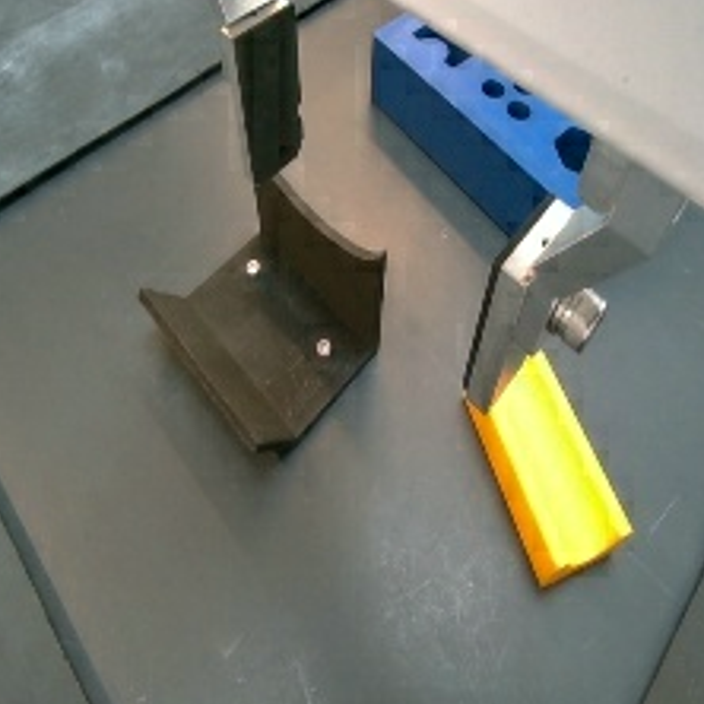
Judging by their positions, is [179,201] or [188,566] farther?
[179,201]

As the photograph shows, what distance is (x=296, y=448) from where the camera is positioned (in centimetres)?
31.2

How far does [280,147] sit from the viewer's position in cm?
16.8

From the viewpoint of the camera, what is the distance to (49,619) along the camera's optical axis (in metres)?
0.260

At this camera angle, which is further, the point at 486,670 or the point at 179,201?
the point at 179,201

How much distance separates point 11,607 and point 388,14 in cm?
51.3

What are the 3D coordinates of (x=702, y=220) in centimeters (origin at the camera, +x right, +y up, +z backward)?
(28.7, 8.1, -40.5)

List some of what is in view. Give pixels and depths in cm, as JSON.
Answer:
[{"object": "fixture", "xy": [274, 337], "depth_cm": 34.0}]

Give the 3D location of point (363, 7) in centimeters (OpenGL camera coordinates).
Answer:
(1.2, 28.1, -53.4)

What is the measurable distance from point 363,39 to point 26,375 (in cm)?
38.8

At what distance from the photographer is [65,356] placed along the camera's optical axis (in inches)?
13.33

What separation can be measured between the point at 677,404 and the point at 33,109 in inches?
20.35

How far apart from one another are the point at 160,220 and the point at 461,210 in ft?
0.801

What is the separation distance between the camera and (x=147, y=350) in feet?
1.123

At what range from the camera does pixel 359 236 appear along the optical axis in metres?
0.391

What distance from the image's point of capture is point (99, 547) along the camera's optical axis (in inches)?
11.17

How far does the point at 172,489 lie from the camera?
0.982 ft

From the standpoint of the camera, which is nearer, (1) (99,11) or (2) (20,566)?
(2) (20,566)
